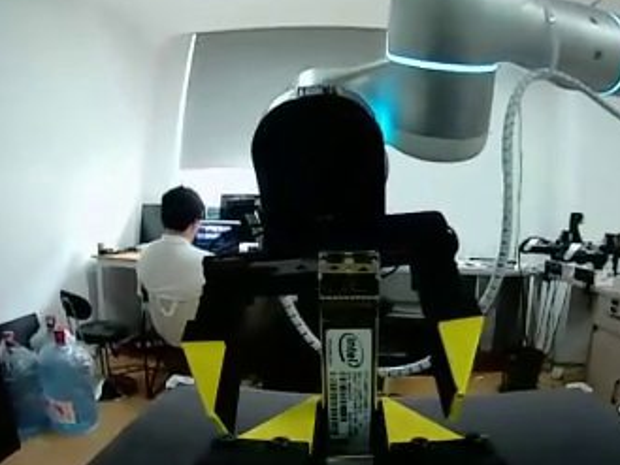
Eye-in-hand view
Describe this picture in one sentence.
A black gripper with yellow tips is around an upright metal module with an Intel label, with a robot arm above and a person sitting at a desk with screens in the background.
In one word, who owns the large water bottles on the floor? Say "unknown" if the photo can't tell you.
Unknown
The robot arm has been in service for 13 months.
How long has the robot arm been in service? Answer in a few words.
13 months
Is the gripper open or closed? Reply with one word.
Open
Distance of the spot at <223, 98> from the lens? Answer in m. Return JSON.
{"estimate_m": 3.07}
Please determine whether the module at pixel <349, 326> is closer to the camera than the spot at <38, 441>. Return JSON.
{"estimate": true}
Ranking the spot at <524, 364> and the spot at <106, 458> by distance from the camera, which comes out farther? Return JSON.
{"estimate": "spot at <524, 364>"}
